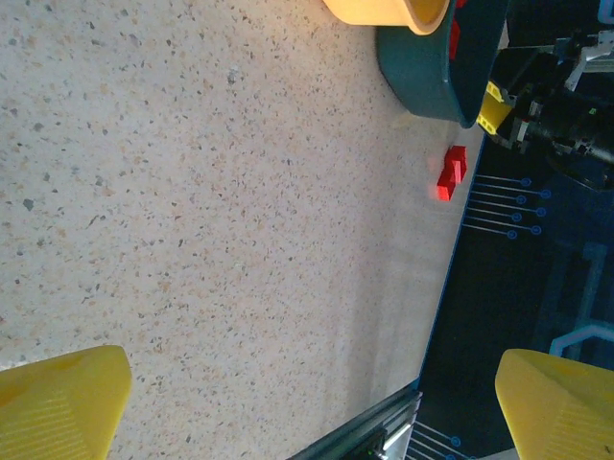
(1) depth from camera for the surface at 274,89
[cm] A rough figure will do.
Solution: 23
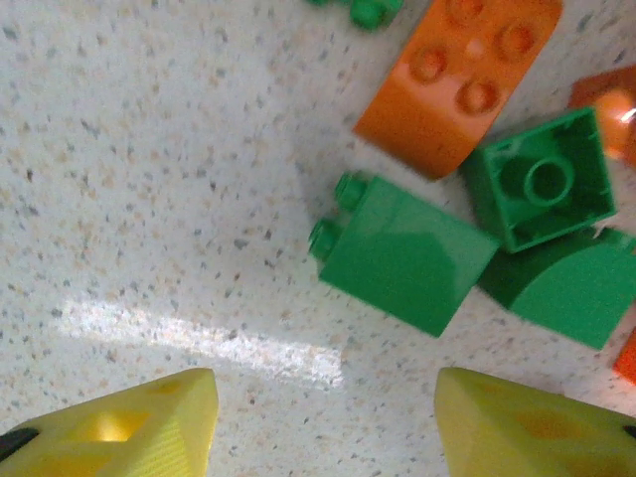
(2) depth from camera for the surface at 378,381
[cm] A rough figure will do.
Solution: 15
